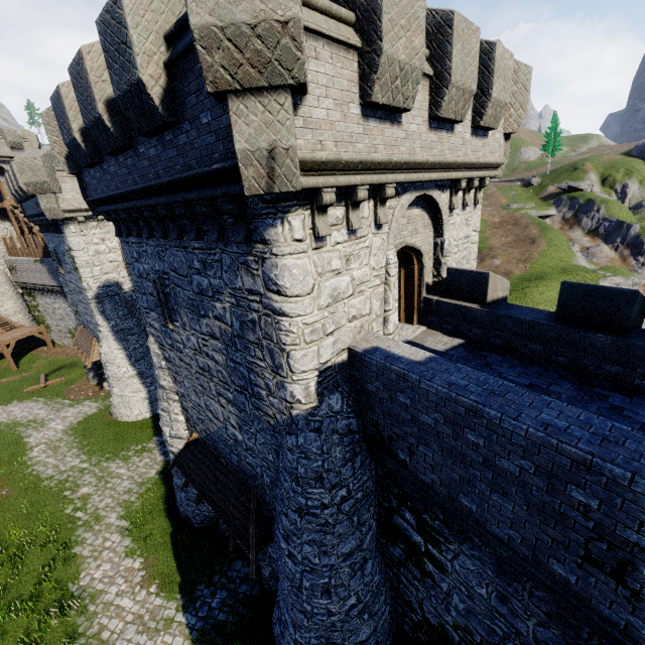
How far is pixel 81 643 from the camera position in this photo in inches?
443

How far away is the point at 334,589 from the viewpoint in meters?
8.11

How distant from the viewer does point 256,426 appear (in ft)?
29.2

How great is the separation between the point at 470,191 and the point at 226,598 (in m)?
17.1

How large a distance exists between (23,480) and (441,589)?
23088 mm

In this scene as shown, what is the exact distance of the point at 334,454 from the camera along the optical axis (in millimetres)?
7309

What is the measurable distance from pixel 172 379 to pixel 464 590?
11.6m

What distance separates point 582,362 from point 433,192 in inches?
220

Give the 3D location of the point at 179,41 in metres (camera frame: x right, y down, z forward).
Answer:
(-2.24, -4.41, 5.06)

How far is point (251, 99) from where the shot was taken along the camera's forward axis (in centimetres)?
446

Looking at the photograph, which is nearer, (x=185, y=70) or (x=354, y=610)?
(x=185, y=70)

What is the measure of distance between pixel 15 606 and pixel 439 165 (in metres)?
21.7

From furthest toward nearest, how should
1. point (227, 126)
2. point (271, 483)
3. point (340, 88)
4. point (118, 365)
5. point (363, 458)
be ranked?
1. point (118, 365)
2. point (271, 483)
3. point (363, 458)
4. point (340, 88)
5. point (227, 126)

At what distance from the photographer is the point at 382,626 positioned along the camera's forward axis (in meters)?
9.70

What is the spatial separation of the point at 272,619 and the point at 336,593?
4649 millimetres

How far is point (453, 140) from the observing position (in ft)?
27.6

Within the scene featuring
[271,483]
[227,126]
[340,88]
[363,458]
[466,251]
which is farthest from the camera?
[466,251]

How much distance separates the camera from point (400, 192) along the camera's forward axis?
8.00m

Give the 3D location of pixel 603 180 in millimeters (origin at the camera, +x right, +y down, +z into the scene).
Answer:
(47595, -24011, 54688)

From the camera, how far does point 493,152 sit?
1054cm

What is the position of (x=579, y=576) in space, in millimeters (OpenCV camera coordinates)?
(3662, 3619, 4586)

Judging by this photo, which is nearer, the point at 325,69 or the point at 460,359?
the point at 325,69

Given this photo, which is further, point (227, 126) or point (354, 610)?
point (354, 610)
